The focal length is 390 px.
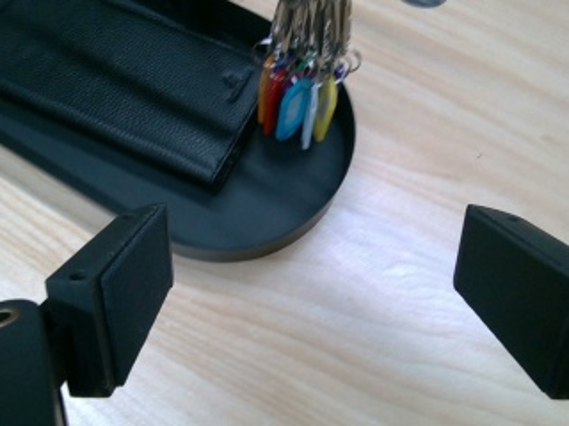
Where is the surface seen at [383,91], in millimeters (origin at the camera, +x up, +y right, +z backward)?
(86, 69, -272)

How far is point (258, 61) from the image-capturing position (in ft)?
0.847

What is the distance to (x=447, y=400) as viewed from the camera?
20.5 centimetres

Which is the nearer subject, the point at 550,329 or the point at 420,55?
the point at 550,329

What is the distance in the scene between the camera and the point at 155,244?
9.0 cm

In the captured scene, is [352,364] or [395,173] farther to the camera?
[395,173]

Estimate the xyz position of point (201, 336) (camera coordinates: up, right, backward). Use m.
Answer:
(-0.066, -0.044, -0.207)

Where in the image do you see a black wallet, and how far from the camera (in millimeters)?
(102, 84), 240 millimeters

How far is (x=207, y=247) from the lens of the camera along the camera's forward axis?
20.3 centimetres

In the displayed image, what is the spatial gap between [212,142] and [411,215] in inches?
5.10

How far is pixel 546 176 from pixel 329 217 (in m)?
0.151

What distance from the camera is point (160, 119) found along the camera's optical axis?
234 mm

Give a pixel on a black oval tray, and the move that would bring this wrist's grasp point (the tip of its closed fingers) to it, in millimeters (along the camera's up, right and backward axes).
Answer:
(297, 213), offset (6, 0, -120)

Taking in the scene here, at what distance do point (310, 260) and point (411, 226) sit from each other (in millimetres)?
67

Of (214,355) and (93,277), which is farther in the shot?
(214,355)

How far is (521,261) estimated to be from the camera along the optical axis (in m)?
0.078

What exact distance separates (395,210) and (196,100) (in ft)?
0.465

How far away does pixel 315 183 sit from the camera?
240 mm

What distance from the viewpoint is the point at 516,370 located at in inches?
8.37
